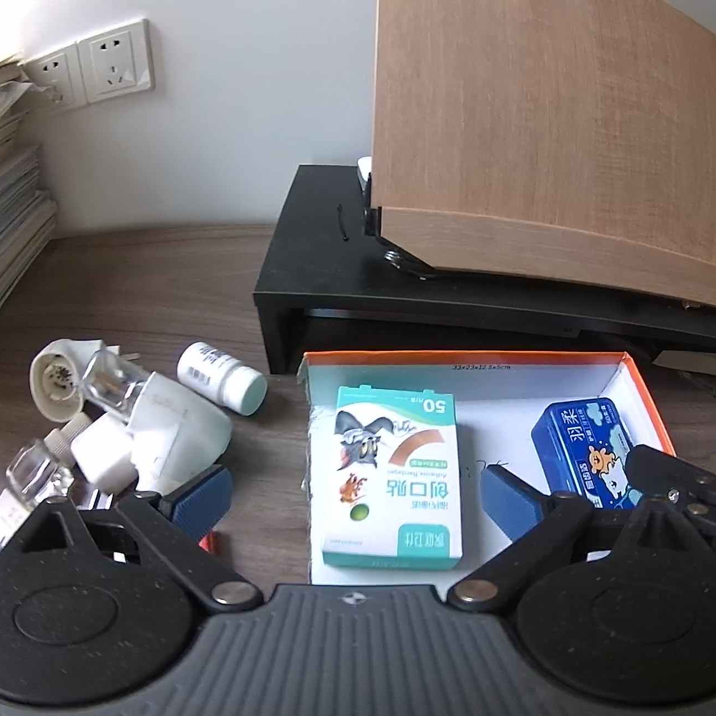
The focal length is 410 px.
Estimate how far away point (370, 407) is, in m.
0.23
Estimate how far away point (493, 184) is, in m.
0.23
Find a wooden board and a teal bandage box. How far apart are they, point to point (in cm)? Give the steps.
Wooden board: pixel (607, 118), depth ≈ 20.7 cm
Teal bandage box: pixel (390, 503), depth ≈ 20.0 cm
Gap in the image plane ≈ 29.5 cm
Depth gap = 20.7 - 20.0 = 0.7 cm
Straight-line distance = √(gap in the image plane² + depth gap²) = √(29.5² + 0.7²) = 29.5 cm
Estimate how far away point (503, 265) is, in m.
0.23
